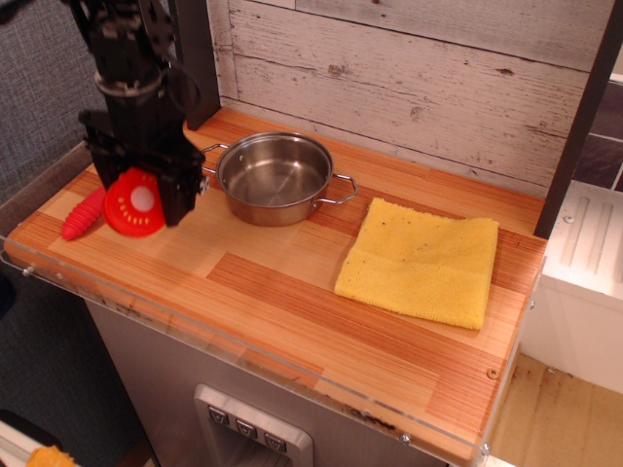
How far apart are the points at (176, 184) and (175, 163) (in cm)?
1.4
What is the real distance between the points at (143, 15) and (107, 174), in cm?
13.6
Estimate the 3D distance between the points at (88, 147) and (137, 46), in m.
0.12
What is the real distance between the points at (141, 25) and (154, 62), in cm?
2.4
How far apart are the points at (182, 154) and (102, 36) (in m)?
0.09
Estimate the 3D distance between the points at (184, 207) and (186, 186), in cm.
3.3
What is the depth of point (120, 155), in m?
0.42
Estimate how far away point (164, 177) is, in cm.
39.7
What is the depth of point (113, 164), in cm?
42.6
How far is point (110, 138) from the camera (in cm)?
41.9
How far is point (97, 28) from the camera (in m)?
0.34
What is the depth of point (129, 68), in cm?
35.4
